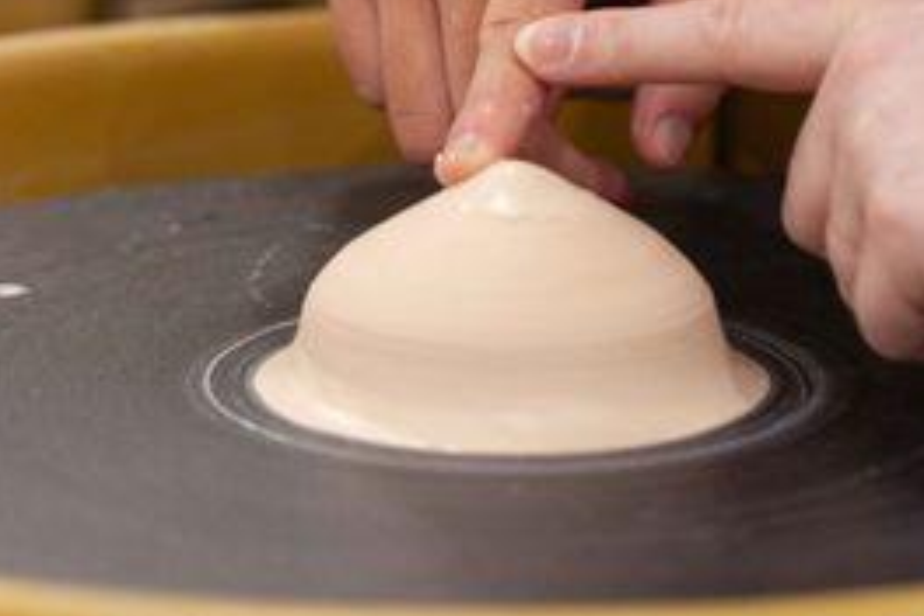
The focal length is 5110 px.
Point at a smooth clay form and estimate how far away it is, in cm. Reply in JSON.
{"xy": [509, 330], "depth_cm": 119.5}
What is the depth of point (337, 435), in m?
1.191
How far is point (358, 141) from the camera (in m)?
1.485
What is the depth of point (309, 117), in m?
1.480
